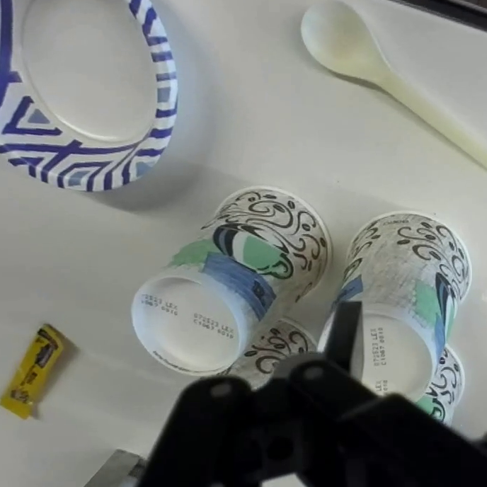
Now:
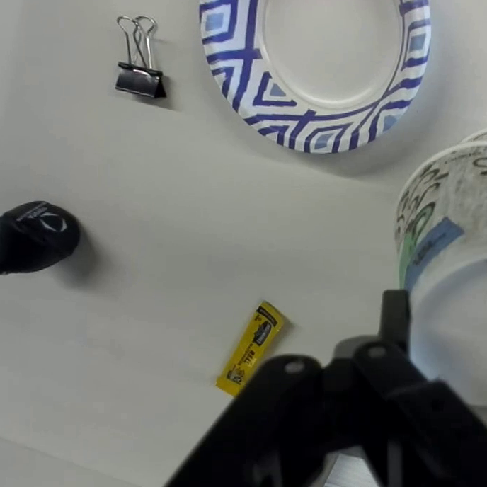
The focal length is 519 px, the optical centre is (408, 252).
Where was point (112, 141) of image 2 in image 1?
out of view
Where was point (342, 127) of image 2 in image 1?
[100, 165]
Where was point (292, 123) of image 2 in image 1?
[49, 155]
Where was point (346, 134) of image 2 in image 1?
[100, 175]
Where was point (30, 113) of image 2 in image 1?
out of view
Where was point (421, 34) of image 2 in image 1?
[166, 87]
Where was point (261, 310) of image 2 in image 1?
[42, 332]
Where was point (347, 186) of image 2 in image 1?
[122, 219]
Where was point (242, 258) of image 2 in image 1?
[19, 279]
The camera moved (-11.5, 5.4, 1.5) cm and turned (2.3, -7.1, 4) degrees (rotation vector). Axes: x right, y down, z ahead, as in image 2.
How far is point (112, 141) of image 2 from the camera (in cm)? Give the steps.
Same point in image 1: out of view, so can't triangulate
Depth by eye: about 42.2 cm
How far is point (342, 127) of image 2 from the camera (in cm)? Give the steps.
Same point in image 1: (100, 165)
Lens distortion: small
Without the rotation = (100, 165) rotated by (-2.3, 7.1, -4) degrees = (178, 209)
Shift in x = 178 - 342 = -164 px
Pixels from centre = 178 - 408 = -230 px
Depth = (focal length * move right - pixels from centre * move ahead) / shift = (519 * (-11.5) - (-230) * 1.5) / (-164) = (-5968.5 - (-345)) / (-164) = -5623.5 / (-164) = 34.3 cm
